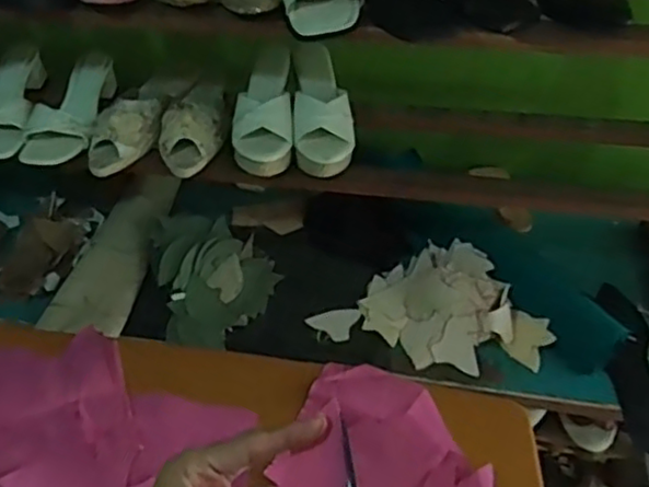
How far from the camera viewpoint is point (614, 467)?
1.48 meters

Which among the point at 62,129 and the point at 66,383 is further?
the point at 62,129

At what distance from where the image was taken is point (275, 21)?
822mm

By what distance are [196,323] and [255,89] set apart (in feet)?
1.22

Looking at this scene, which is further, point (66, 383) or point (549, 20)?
point (66, 383)

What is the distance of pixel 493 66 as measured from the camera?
3.829ft

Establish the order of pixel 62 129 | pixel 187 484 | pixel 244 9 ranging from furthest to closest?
pixel 62 129
pixel 244 9
pixel 187 484

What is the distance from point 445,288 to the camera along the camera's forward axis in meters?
1.12

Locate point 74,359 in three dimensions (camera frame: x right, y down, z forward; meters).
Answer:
(-0.336, 0.156, 0.939)

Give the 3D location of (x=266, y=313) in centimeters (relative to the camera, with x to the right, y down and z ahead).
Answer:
(-9.3, 10.9, 112.7)

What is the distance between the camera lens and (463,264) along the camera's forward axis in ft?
3.70

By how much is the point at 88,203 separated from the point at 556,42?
32.58 inches

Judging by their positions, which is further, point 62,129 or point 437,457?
point 62,129

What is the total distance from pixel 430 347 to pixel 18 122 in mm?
701

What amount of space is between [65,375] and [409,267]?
1.828 feet

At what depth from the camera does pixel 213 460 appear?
41.9cm

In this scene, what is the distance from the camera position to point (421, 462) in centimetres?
85.7

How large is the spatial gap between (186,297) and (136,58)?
0.42 m

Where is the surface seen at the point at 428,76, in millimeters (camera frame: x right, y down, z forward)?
(163, -267, 1150)

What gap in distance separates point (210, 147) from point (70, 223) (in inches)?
14.07

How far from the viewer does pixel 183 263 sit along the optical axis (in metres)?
1.11

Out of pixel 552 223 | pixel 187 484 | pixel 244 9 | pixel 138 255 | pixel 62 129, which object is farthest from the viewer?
pixel 552 223

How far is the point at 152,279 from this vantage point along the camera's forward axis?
1124 mm
